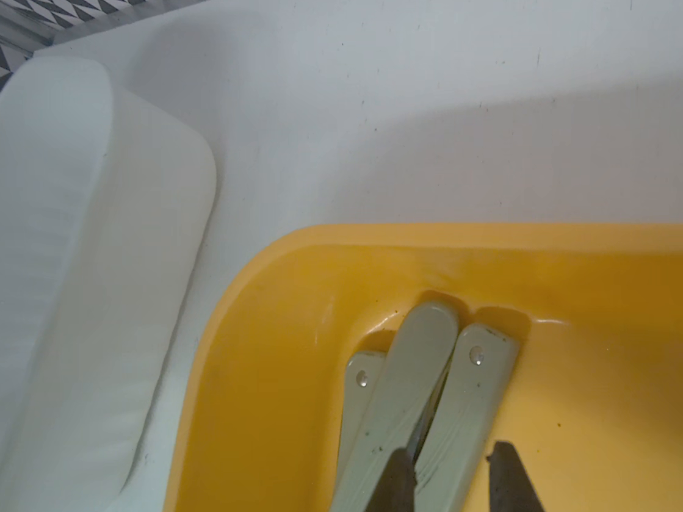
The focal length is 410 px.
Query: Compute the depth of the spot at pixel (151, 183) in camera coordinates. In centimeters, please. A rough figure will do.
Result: ~22 cm.
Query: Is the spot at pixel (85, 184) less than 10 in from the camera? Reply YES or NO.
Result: NO.
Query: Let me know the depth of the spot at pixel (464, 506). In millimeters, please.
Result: ~138 mm.
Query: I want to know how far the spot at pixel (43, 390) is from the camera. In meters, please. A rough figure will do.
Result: ~0.20 m.
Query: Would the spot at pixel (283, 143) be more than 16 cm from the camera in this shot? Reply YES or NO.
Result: YES.
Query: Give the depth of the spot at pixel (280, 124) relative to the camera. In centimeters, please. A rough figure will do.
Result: ~24 cm.
